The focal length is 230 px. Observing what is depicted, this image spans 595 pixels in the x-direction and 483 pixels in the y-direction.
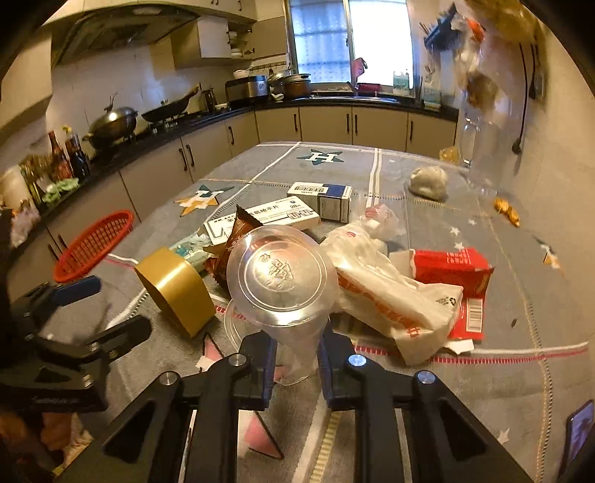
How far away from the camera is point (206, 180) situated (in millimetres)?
423

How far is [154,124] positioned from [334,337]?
1614mm

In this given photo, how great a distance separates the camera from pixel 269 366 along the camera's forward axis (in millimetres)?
75

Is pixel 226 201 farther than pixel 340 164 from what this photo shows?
No

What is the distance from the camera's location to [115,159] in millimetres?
687

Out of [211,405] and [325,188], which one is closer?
[211,405]

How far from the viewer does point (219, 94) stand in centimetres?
165.0

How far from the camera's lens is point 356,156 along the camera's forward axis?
18.42 inches

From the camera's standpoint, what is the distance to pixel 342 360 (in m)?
0.077

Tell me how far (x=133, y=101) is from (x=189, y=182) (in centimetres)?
82.8

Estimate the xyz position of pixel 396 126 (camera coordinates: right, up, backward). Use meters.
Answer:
(0.655, 0.829, -1.176)

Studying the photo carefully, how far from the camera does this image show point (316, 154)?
1.594 feet

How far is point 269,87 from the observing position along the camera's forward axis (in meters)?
1.446

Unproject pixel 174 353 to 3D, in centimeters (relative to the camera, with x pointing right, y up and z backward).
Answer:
(-9.8, -8.0, -15.8)

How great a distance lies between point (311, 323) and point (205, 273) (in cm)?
16.8

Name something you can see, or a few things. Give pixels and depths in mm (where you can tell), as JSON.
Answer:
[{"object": "clear plastic cup", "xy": [283, 282]}, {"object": "torn red carton", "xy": [457, 275], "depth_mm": 142}, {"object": "crumpled white plastic bag", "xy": [391, 294], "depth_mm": 131}, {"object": "white flat box", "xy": [260, 219]}]

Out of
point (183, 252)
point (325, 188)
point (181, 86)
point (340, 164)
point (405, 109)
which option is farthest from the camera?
point (181, 86)

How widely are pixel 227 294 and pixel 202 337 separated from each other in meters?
0.049
